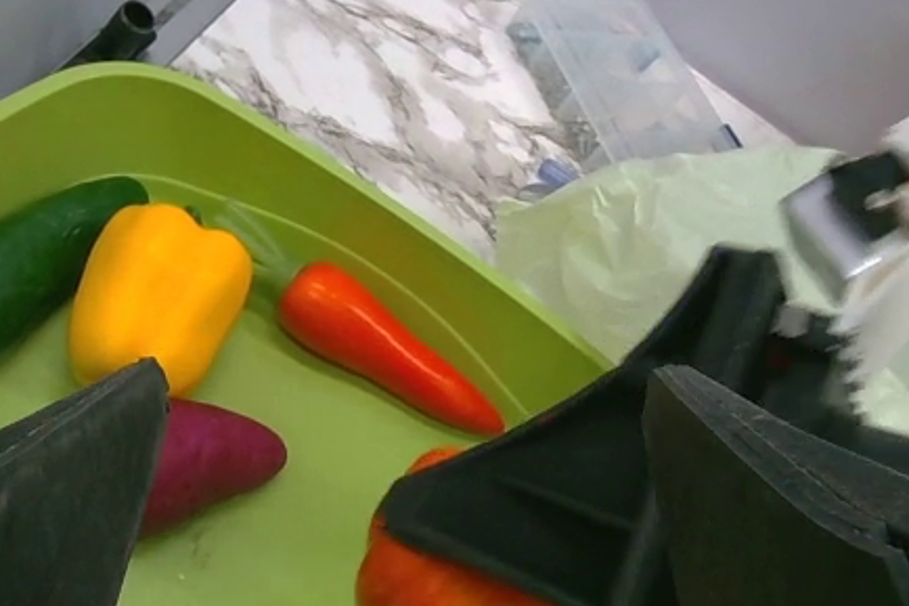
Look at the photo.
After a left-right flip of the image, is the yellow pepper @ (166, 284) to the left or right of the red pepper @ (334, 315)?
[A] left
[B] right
[B]
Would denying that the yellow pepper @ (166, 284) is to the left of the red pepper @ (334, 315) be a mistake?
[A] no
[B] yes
[B]
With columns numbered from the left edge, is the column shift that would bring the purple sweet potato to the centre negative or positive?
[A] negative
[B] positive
[B]
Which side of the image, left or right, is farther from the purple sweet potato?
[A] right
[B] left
[A]
